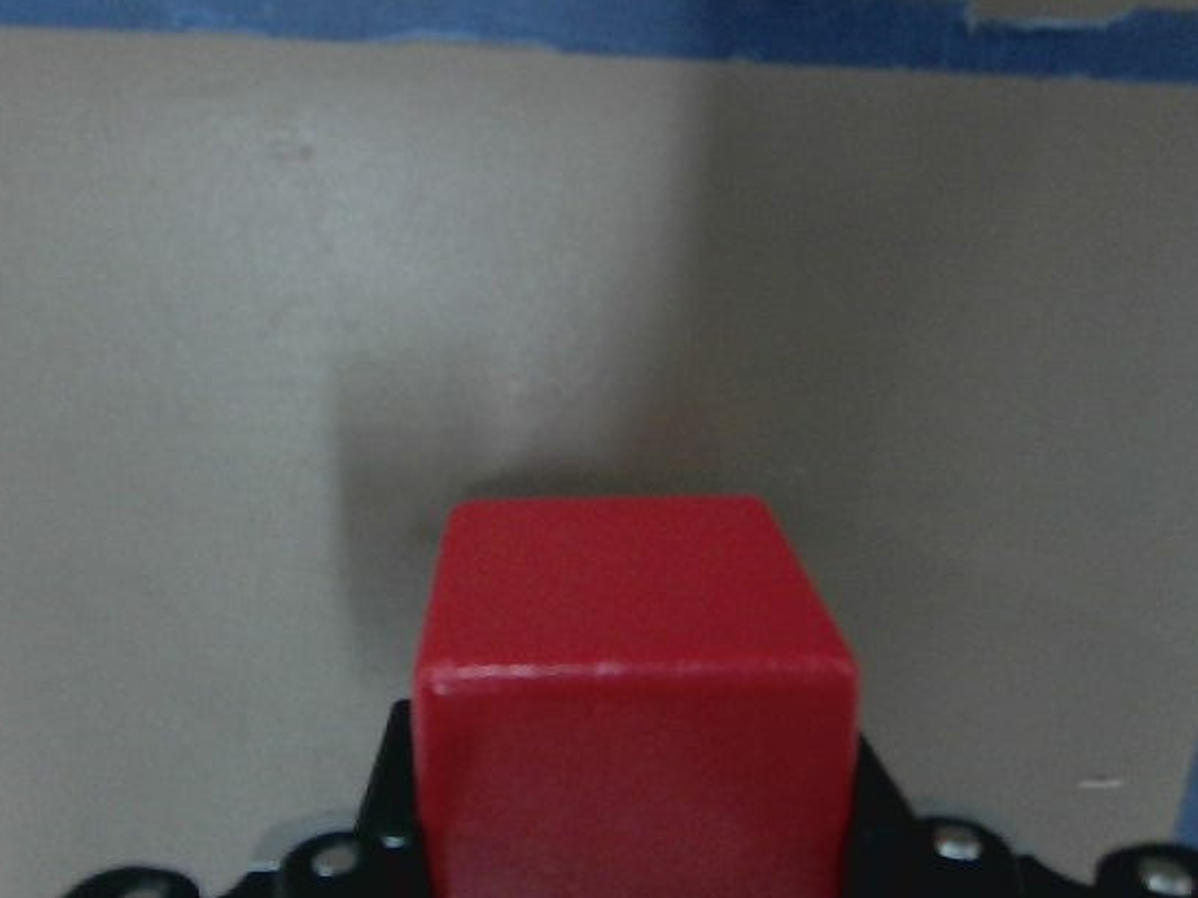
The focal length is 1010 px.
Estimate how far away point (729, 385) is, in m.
0.156
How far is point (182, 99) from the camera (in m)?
0.145
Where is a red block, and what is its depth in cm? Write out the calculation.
Position in the image: (637, 676)
Endpoints: (414, 702), (855, 702)
Size in pixels = 855 - 414 = 441 px
True size ≈ 5.0 cm
Depth = focal length × true size / size in pixels = 1010 × 5.0 / 441 = 11.5 cm
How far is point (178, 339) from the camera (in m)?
0.154
